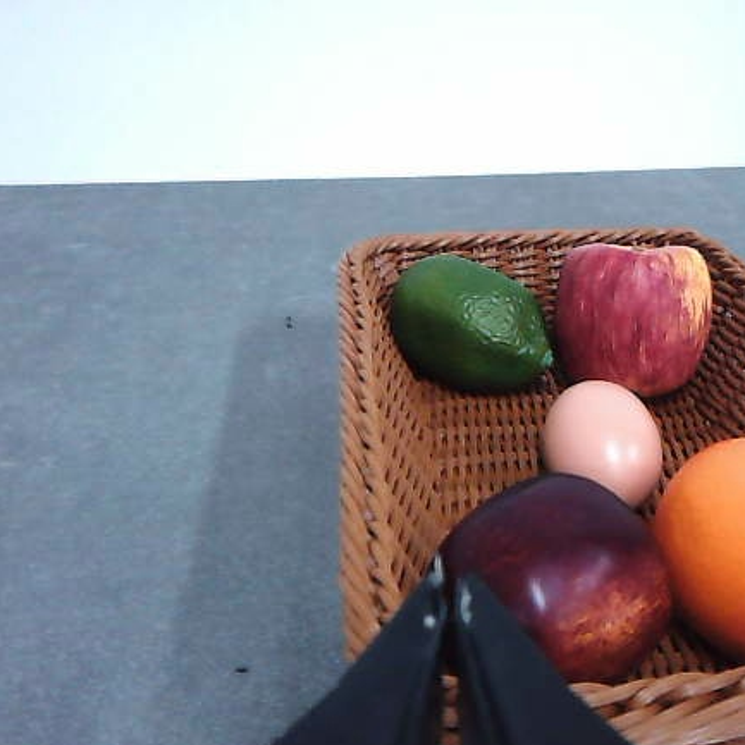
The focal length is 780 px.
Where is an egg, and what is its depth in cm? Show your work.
Pixel: (603, 439)
Edge pixels: (550, 413), (663, 462)
Apparent span = sqrt((663 - 550)^2 + (462 - 413)^2) = 123 px
Actual span: about 4.6 cm
Depth = focal length * actual span / apparent span = 780 * 4.6 / 123 = 29.2 cm
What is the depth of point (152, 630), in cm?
26.5
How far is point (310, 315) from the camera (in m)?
0.470
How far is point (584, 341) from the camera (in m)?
0.346
